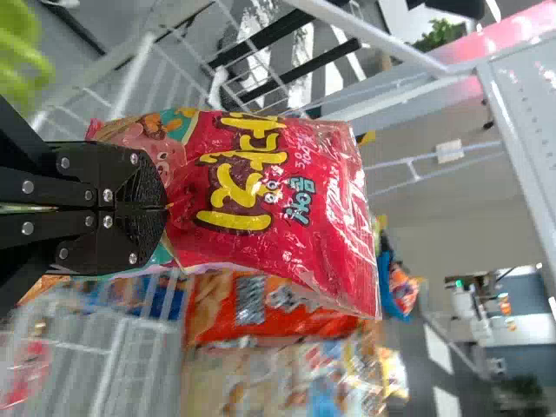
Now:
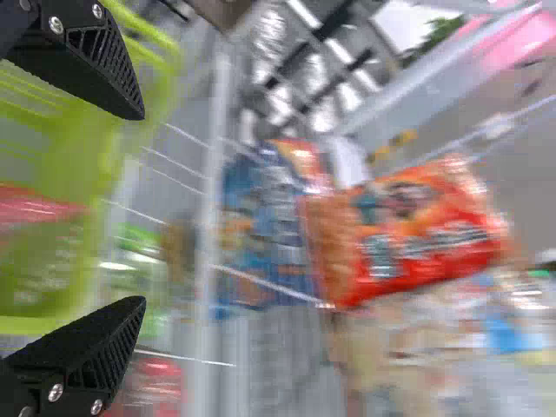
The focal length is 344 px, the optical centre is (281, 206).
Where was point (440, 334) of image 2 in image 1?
[269, 399]
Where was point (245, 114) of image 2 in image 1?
[217, 69]
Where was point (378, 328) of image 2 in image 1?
[219, 375]
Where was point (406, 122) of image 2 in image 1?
[373, 121]
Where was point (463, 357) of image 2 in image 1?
out of view
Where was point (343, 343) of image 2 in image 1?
[185, 379]
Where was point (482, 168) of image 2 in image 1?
[427, 188]
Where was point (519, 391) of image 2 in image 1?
out of view
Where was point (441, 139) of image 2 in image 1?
[400, 149]
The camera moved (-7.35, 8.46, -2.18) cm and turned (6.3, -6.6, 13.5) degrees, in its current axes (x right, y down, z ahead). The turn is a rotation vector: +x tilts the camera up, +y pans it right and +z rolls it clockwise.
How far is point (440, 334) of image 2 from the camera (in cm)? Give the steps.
Match in image 1: (269, 399)
Lens distortion: small
Corrected for the turn = (269, 399) rotated by (-6.3, 6.6, -13.5) degrees = (363, 447)
Shift in y = 447 - 334 = 113 px
Pixels from centre = 447 - 206 = 241 px
Depth = (focal length * move down - pixels from centre * move ahead) / shift = (344 * 8.46 - 241 * (-2.18)) / 113 = (2910.24 - (-525.38)) / 113 = 3435.62 / 113 = 30.4 cm
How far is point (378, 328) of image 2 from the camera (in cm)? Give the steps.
Match in image 1: (219, 375)
Lens distortion: small
Corrected for the turn = (219, 375) rotated by (-6.3, 6.6, -13.5) degrees = (304, 429)
Shift in y = 429 - 328 = 101 px
Pixels from centre = 429 - 206 = 223 px
Depth = (focal length * move down - pixels from centre * move ahead) / shift = (344 * 8.46 - 223 * (-2.18)) / 101 = (2910.24 - (-486.14)) / 101 = 3396.38 / 101 = 33.6 cm
